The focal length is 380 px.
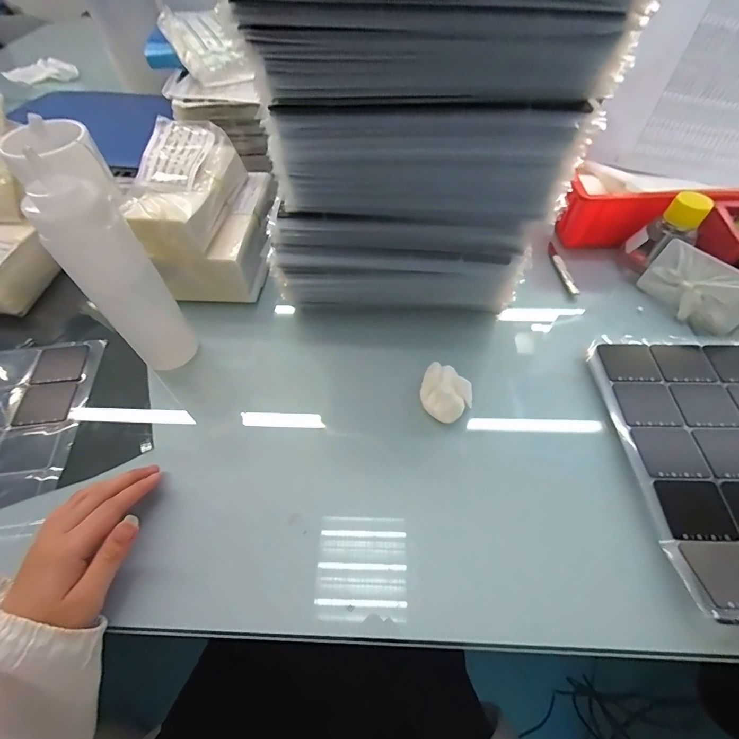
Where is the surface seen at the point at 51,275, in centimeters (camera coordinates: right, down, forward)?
(-42.5, -12.5, 50.5)

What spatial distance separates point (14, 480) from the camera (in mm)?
369

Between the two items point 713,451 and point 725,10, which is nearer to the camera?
point 713,451

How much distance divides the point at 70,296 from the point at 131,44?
612mm

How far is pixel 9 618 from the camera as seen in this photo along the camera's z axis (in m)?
0.265

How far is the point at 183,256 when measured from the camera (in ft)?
1.427

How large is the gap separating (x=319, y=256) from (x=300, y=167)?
0.092m

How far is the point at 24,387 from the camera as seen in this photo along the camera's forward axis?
17.17 inches

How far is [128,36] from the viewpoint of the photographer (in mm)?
744

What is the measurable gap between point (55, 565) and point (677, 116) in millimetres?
885

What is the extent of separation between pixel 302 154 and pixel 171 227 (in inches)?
6.63

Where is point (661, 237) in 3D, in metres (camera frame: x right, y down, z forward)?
(0.384, -0.174, 0.495)

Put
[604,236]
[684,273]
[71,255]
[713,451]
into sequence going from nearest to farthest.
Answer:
[71,255], [713,451], [684,273], [604,236]

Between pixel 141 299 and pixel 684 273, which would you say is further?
pixel 684 273

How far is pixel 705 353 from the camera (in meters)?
0.427

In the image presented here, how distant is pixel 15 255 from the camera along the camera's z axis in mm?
477

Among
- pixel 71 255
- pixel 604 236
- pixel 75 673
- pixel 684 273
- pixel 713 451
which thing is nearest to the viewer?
pixel 75 673

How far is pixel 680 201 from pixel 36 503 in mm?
779

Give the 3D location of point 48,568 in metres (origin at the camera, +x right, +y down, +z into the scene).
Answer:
(-0.238, 0.147, 0.279)

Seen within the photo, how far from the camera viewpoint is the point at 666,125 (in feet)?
1.803

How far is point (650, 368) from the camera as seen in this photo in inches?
16.27

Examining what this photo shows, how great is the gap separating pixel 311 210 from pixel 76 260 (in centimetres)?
21.8

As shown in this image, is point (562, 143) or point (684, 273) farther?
point (684, 273)
